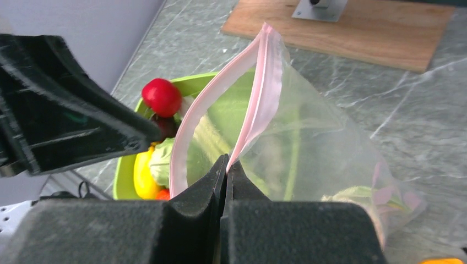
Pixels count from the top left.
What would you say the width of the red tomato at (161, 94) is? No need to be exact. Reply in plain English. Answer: Somewhere near 0.08 meters.
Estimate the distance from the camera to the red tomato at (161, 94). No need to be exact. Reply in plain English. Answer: 0.45 meters or so.
